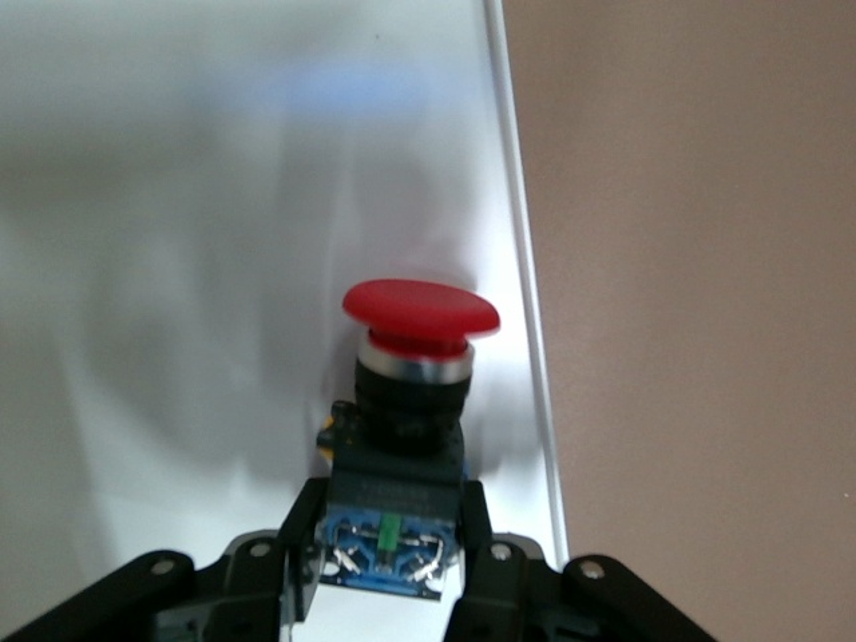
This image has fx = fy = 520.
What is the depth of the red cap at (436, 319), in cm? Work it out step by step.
True span ~ 3.8 cm
Edge pixels: (350, 315), (498, 322)
Span in the image = sqrt((498 - 350)**2 + (322 - 315)**2) = 148 px
Depth = focal length * true span / span in the image = 520 * 3.8 / 148 = 13.4 cm
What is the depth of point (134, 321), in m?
0.159
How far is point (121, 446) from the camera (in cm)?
16.6
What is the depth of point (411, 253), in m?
0.155
